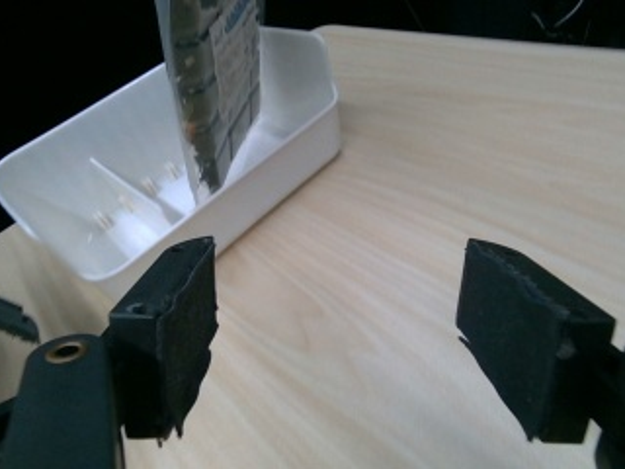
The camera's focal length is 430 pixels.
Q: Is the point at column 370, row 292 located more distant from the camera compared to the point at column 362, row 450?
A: Yes.
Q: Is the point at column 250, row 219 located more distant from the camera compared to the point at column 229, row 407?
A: Yes.
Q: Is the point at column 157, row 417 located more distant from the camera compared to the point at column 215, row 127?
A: No.
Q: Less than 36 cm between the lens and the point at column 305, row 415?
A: Yes.
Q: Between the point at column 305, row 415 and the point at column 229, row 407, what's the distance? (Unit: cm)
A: 4.2 cm.
